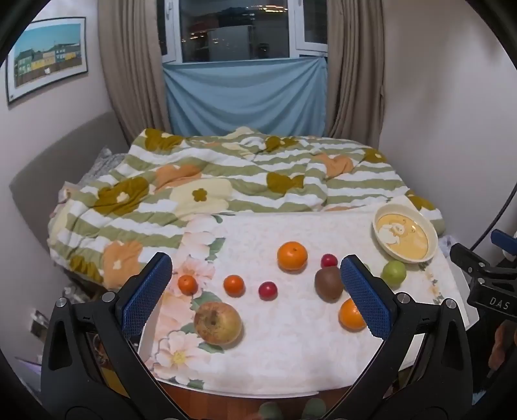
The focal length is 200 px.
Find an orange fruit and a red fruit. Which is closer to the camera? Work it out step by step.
Orange fruit: at (291, 256), depth ≈ 34.9 cm
Red fruit: at (268, 290), depth ≈ 31.3 cm
Comparison: 31.3 < 34.9
Answer: red fruit
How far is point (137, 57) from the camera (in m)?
0.975
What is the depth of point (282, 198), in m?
0.801
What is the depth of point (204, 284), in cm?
34.7
